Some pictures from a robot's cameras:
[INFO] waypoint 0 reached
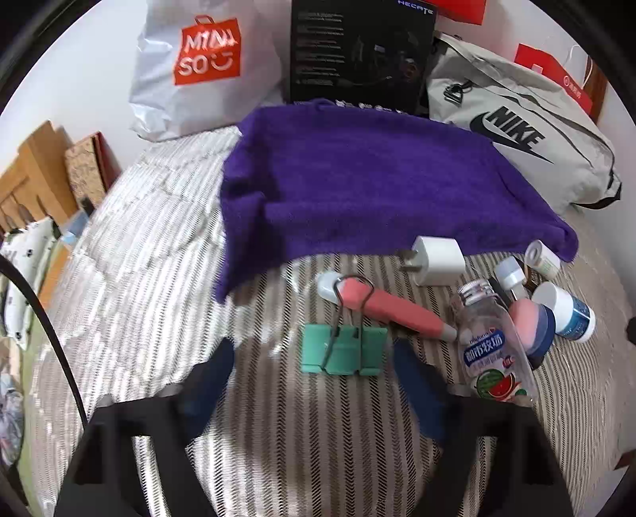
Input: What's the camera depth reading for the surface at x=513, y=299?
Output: 5.8 in.
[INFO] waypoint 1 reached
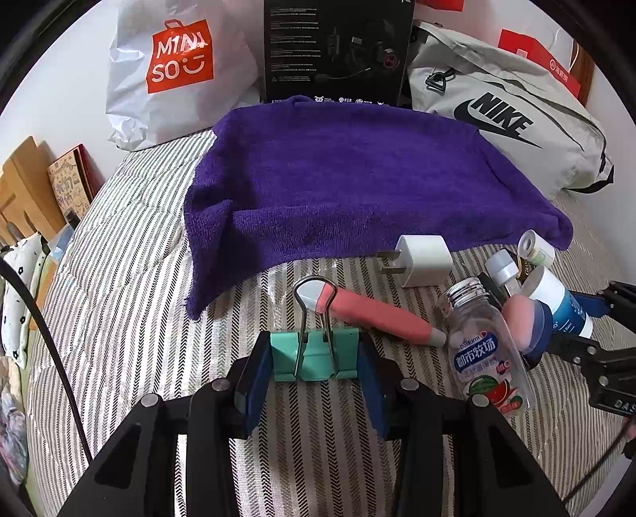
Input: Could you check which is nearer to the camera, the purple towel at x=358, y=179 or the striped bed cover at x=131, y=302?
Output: The striped bed cover.
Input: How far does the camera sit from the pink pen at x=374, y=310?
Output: 4.9 in.
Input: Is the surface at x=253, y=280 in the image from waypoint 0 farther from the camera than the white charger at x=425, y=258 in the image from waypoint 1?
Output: Yes.
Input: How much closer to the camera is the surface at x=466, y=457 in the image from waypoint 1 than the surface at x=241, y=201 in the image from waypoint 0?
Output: 3.1 in.
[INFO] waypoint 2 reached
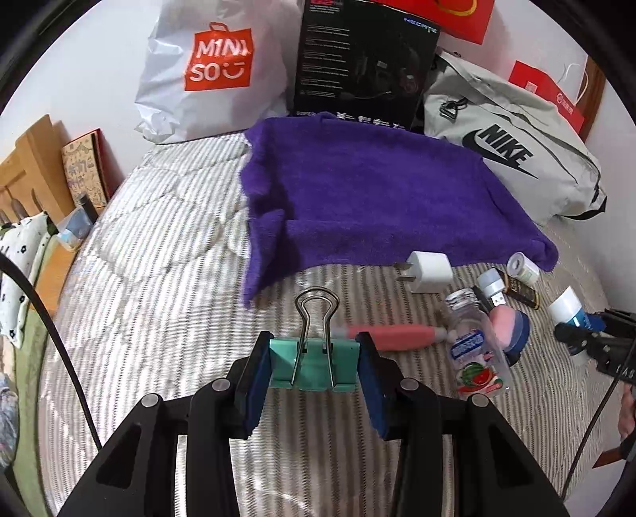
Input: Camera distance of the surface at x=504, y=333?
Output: 5.5 in.
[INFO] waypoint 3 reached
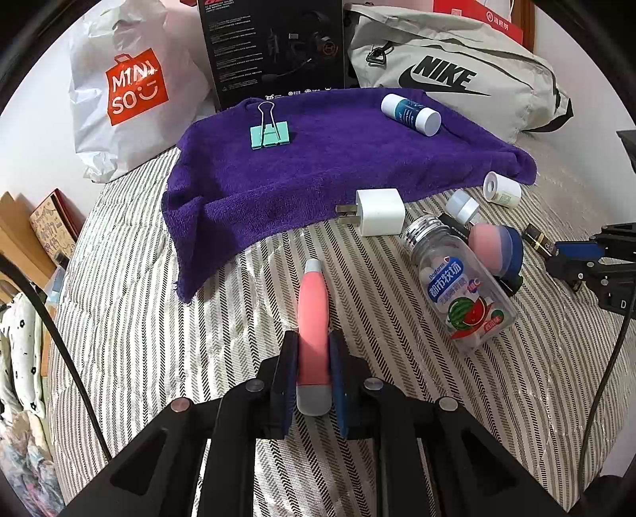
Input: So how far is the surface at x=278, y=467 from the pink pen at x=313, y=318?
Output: 3.2 in.
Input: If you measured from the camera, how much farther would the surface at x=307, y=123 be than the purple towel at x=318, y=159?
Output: 2.0 in.
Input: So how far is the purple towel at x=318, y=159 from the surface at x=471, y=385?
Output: 8.7 in.
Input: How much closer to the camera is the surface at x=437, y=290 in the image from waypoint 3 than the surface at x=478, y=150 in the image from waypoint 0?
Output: 5.7 in.
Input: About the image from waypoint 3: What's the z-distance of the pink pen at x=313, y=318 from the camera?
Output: 4.8 in.
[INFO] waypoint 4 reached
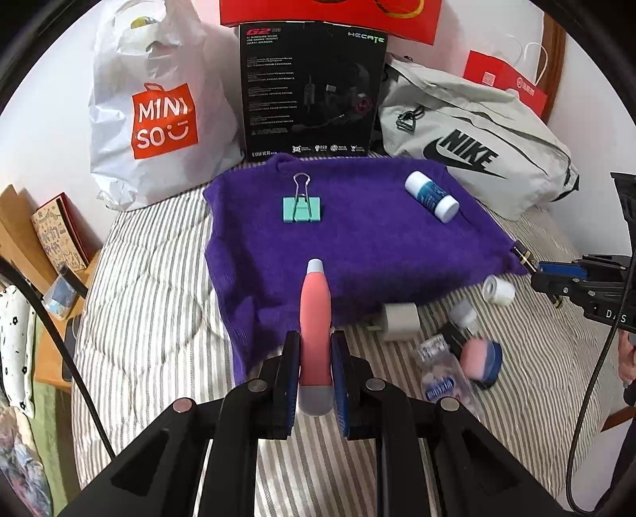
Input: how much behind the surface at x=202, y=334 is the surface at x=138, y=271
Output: 1.4 in.
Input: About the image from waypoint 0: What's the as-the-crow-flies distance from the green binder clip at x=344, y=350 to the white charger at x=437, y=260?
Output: 3.1 in.
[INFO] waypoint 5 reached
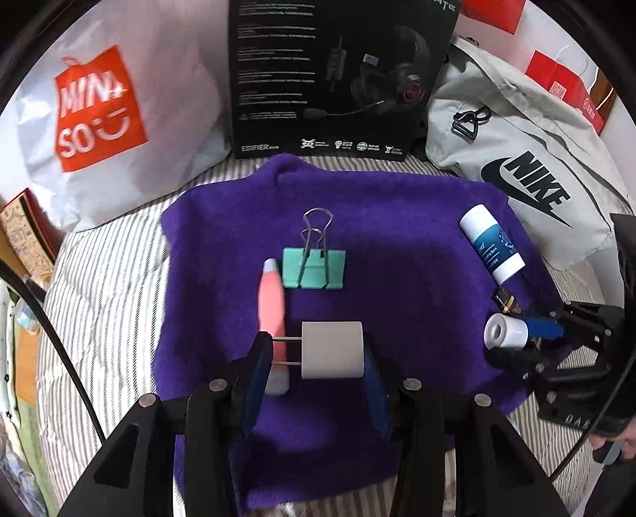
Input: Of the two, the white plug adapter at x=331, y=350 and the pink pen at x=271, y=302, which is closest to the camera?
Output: The white plug adapter.
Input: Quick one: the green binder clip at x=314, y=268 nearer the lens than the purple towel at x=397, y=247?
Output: Yes.
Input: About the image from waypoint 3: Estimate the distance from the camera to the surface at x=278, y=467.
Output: 3.6 in.
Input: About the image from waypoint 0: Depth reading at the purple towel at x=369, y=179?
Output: 8.4 in.
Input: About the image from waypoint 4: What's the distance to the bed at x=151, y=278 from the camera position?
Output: 9.0 in.
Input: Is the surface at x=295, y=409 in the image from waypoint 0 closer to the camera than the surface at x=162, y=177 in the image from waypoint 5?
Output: Yes.
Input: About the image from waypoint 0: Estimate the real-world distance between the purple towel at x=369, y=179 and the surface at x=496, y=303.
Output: 6.1 in.
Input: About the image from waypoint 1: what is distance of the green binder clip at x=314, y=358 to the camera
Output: 4.3 in.
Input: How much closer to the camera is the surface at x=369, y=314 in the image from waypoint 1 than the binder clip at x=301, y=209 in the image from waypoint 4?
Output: 5.7 in.
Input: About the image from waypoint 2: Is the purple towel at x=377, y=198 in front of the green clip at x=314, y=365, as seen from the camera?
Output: No.
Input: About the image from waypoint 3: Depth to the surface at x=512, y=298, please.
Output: 5.1 in.
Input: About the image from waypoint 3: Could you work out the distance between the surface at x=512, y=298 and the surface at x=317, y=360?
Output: 5.6 in.
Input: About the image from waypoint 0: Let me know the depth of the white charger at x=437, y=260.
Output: 5.4 in.
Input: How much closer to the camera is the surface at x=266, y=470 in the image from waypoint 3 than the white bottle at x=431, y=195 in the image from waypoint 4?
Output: 7.5 in.
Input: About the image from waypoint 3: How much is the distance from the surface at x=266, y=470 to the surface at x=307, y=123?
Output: 13.3 in.
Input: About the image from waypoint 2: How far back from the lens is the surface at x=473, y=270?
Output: 8.1 in.
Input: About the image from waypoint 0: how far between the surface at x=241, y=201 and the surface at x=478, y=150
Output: 13.6 in.
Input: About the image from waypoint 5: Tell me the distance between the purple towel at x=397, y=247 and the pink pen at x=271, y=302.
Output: 4.5 in.
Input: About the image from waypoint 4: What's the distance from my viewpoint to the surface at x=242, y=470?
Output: 1.6 in.
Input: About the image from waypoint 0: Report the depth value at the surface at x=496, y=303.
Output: 4.5 in.
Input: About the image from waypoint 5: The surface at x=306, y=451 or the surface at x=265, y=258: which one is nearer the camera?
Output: The surface at x=306, y=451.
